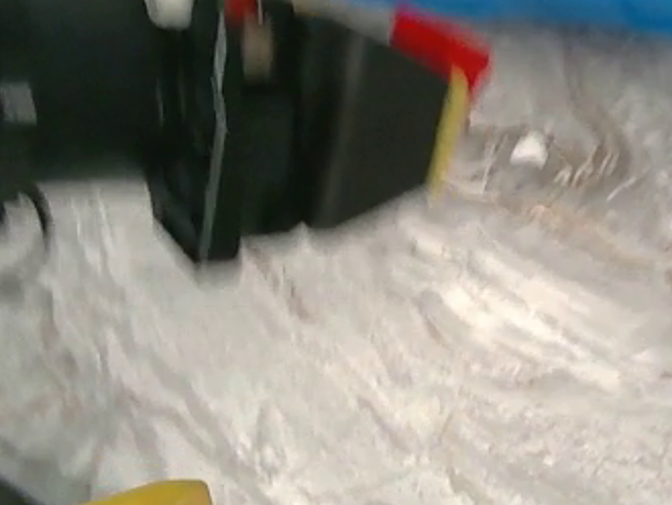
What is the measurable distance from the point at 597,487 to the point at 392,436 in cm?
11.6

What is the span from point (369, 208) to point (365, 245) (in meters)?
0.261

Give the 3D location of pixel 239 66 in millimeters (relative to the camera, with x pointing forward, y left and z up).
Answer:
(177, 21, 41)

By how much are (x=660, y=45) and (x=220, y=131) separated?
1.000ft

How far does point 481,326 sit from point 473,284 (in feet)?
0.081

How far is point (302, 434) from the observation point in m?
0.466

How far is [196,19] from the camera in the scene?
18.6cm

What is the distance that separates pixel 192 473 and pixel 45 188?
0.349m

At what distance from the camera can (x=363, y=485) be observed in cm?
43.3

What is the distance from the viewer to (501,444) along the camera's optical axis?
0.392 m

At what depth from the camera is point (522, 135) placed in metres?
0.433

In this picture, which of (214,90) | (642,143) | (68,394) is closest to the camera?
(214,90)

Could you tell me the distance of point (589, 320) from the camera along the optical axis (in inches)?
15.03

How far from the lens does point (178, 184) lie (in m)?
0.200

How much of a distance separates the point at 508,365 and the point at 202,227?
248 millimetres

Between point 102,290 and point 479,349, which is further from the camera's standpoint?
point 102,290

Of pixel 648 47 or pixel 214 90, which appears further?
pixel 648 47

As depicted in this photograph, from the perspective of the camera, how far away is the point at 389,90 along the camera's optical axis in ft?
0.663

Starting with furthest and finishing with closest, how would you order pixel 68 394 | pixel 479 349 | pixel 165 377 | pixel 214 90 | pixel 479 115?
pixel 68 394 → pixel 165 377 → pixel 479 115 → pixel 479 349 → pixel 214 90

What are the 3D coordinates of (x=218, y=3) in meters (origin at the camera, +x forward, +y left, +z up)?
(0.183, 0.026, 0.057)

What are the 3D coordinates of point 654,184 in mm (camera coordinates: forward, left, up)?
(379, -159, 34)

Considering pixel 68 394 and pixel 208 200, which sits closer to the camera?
pixel 208 200

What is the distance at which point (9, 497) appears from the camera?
0.576 metres
